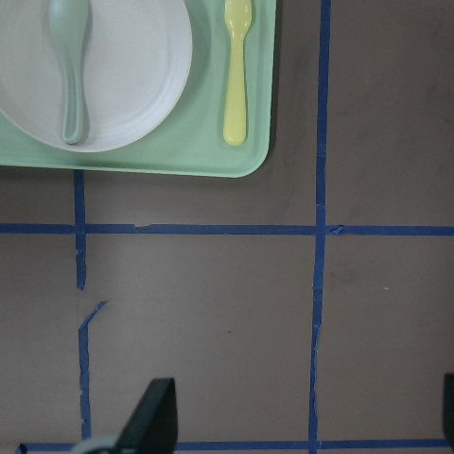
<question>Quick check: fingertips to the plate seen at (x=149, y=67), along the approach axis, how far? Give it in cm.</question>
<answer>28.8</answer>
<question>Relative to the gripper, how far over to the left or right is the plate seen at (x=149, y=67)? Give it in cm. Positive means right.</question>
<answer>-13.6</answer>
<question>What's the vertical misalignment between the gripper heading and the plate seen at (x=149, y=67), seen in the wrist cam? Give it in cm. Count up as positive.</question>
<answer>18.6</answer>
